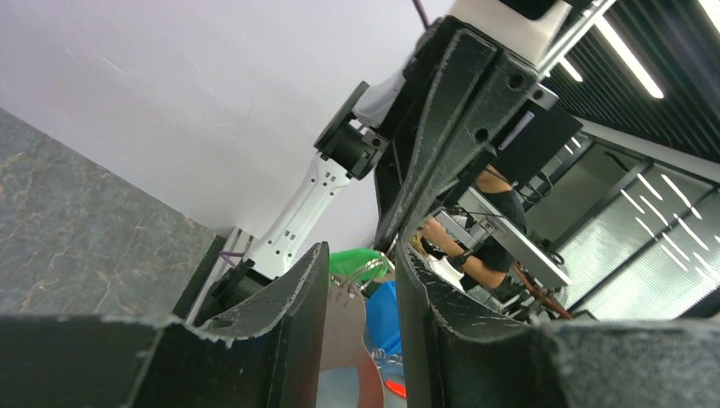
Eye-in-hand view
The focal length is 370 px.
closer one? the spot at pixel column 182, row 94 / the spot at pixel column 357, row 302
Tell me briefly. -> The spot at pixel column 357, row 302, it seems.
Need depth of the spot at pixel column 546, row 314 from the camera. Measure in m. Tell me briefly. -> It's roughly 3.56 meters from the lens.
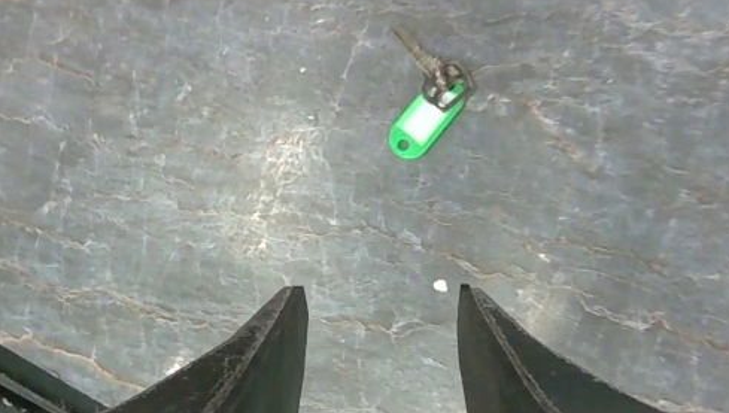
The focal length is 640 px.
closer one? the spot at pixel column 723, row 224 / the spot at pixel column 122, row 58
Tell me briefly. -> The spot at pixel column 723, row 224, it seems.
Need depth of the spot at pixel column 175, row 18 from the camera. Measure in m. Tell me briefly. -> It's roughly 0.36 meters from the lens.
